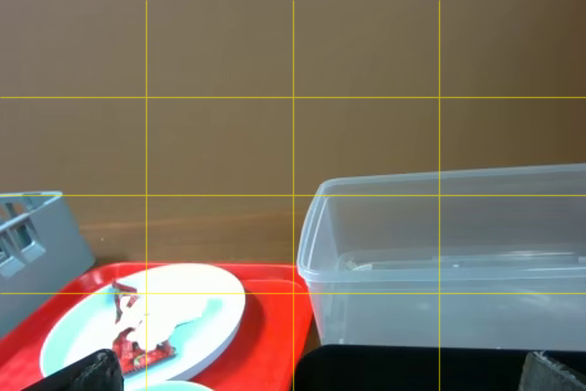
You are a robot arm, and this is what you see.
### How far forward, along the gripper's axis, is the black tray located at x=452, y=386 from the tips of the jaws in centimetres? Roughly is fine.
15 cm

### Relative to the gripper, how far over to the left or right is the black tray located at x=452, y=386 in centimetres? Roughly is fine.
right: 9 cm

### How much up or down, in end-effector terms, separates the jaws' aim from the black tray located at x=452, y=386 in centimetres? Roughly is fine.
down: 16 cm

